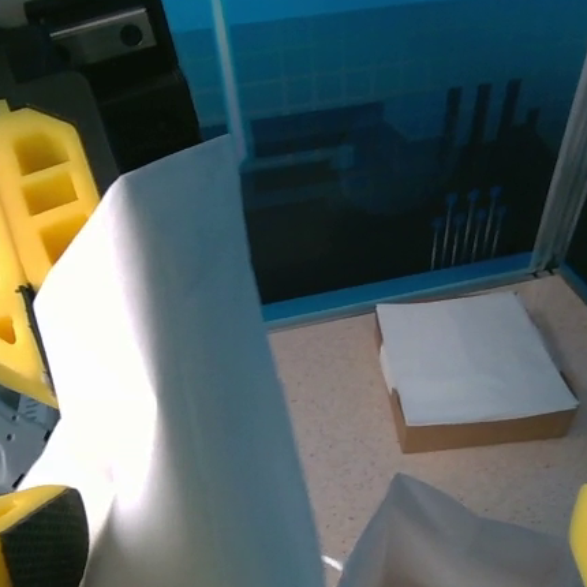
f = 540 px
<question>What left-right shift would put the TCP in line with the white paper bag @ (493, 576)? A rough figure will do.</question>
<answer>Maybe 0.12 m to the right.</answer>
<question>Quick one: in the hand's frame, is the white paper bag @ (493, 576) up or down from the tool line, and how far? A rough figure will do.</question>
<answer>Go 0.25 m down.</answer>
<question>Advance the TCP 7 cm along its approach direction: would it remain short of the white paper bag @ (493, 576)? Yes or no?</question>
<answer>Yes</answer>
